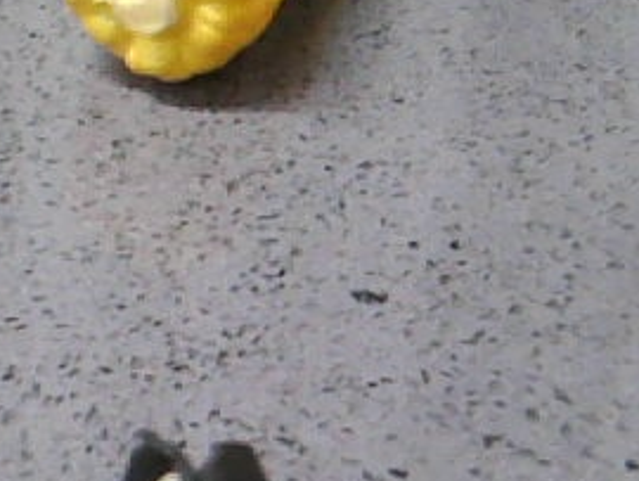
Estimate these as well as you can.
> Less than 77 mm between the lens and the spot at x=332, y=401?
nope
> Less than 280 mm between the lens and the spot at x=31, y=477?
yep
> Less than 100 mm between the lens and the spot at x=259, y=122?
nope
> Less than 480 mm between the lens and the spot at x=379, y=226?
yep
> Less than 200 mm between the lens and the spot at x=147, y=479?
yep
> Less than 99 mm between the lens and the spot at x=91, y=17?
nope
